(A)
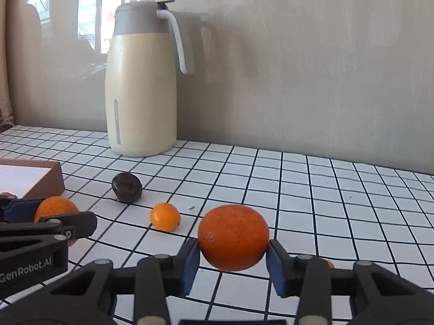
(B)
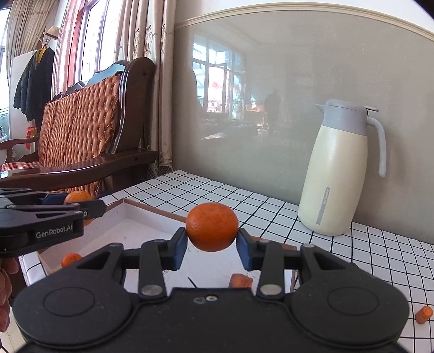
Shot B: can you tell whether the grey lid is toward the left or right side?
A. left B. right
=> B. right
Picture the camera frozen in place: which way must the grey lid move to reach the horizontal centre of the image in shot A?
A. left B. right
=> B. right
